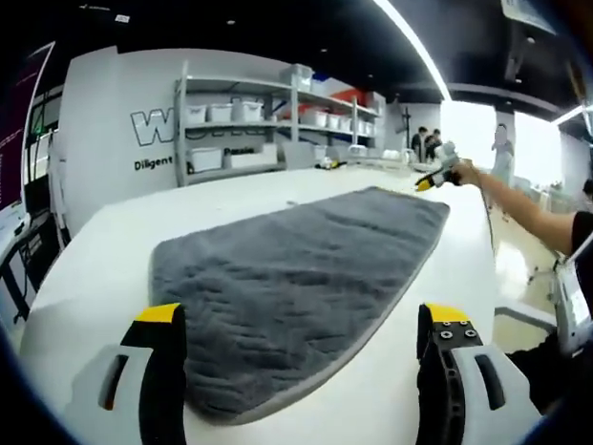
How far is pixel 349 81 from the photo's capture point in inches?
152.27

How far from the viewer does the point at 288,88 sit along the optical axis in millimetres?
2331

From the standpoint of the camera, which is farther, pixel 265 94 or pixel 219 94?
pixel 265 94

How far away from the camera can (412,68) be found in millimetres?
2826

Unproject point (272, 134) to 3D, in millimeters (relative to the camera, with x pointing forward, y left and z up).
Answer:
(3047, 390, 1423)

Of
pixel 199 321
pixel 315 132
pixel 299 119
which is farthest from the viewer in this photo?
pixel 315 132

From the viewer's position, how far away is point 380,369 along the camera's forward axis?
0.367 ft

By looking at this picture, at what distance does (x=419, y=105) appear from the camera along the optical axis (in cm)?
459.2

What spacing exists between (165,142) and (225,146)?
0.892 metres

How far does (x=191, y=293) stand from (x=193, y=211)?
1.223 feet

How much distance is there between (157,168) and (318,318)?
2.718 metres

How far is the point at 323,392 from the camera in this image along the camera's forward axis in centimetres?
10.1

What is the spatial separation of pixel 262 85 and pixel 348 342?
2.820 metres

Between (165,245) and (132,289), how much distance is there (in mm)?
123

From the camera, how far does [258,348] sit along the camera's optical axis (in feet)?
0.442

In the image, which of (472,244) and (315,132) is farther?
(315,132)

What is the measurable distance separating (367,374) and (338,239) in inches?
9.04

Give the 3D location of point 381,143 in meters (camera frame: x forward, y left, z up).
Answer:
(4.825, -2.281, 2.113)

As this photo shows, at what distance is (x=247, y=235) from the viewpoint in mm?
346

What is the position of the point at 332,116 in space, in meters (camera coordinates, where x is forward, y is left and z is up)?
(3.086, -0.614, 1.814)

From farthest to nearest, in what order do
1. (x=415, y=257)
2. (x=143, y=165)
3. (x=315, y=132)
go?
(x=315, y=132)
(x=143, y=165)
(x=415, y=257)

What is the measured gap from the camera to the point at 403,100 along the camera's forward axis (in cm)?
483.8

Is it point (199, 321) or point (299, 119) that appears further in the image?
point (299, 119)
